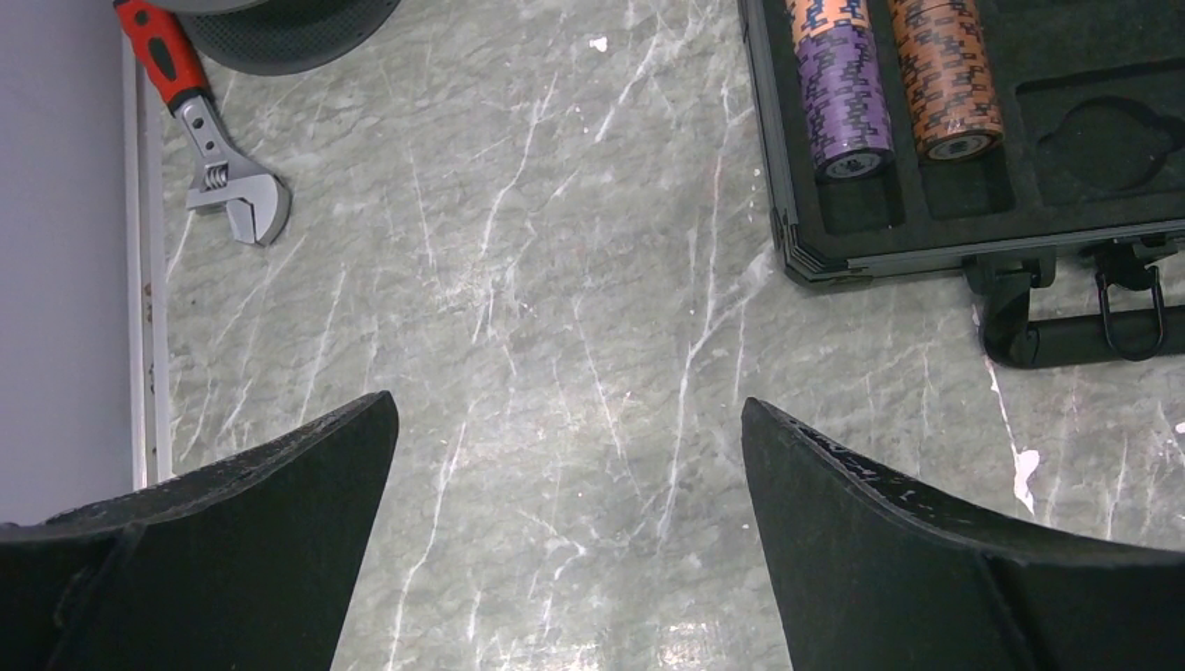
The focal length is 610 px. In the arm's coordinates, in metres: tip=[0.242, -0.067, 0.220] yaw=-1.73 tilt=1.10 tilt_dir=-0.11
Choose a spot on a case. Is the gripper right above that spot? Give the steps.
Case: at (1075, 189)
Where the gripper would land: (619, 442)
Gap right in the picture: about 0.233 m
Gap up in the picture: about 0.125 m
Picture right, in the arm's axes = (cos(yaw), sin(yaw)) = (cos(-1.73), sin(-1.73)) = (-0.159, -0.987)
Picture up, in the arm's axes = (-sin(yaw), cos(yaw)) = (0.987, -0.159)
Move = gap right * picture right + gap up * picture up = 0.233 * (-0.159, -0.987) + 0.125 * (0.987, -0.159) = (0.086, -0.250) m
Goal = tip + move = (0.242, -0.067) + (0.086, -0.250) = (0.328, -0.317) m
Distance to move = sqrt(0.086^2 + (-0.250)^2) = 0.264 m
Lined up (within 0.02 m)? 0.264 >= 0.02, so no
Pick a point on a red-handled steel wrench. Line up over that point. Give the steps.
Red-handled steel wrench: at (236, 185)
Where the gripper would land: (619, 442)
Gap right in the picture: about -0.255 m
Gap up in the picture: about 0.168 m
Picture right, in the arm's axes = (cos(yaw), sin(yaw)) = (cos(-1.73), sin(-1.73)) = (-0.159, -0.987)
Picture up, in the arm's axes = (-sin(yaw), cos(yaw)) = (0.987, -0.159)
Move = gap right * picture right + gap up * picture up = -0.255 * (-0.159, -0.987) + 0.168 * (0.987, -0.159) = (0.206, 0.225) m
Goal = tip + move = (0.242, -0.067) + (0.206, 0.225) = (0.448, 0.158) m
Distance to move = sqrt(0.206^2 + 0.225^2) = 0.305 m
Already lined up (within 0.02 m)? 0.305 >= 0.02, so no
